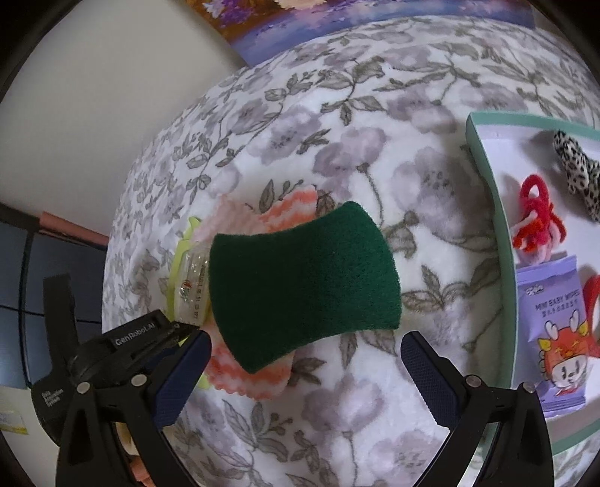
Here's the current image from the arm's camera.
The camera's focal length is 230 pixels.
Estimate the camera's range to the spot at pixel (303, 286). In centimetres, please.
11.1 cm
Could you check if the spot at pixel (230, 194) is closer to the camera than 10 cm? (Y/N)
N
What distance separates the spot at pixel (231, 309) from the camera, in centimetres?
10.5 cm
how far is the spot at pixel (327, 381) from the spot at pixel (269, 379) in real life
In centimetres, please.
4.2 cm
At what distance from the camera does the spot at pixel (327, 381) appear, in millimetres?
146 mm
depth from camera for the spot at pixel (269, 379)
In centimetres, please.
13.2 cm
